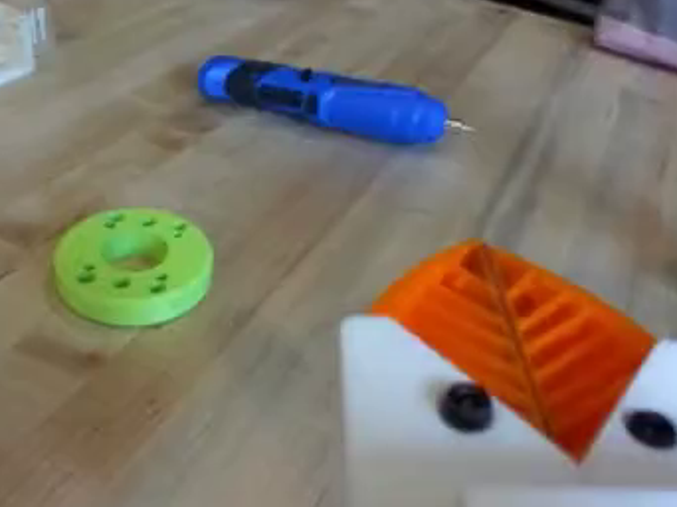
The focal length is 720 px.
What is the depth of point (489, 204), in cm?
53.4
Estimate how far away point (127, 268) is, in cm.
42.1
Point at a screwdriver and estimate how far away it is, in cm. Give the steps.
Location: (319, 98)
Endpoints: (199, 80), (448, 123)
Size in pixels = sqrt((448 - 199)^2 + (123 - 80)^2) = 253 px
Physical size ≈ 20.6 cm
Depth = focal length * physical size / size in pixels = 720 * 20.6 / 253 = 58.6 cm
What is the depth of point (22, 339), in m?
0.38
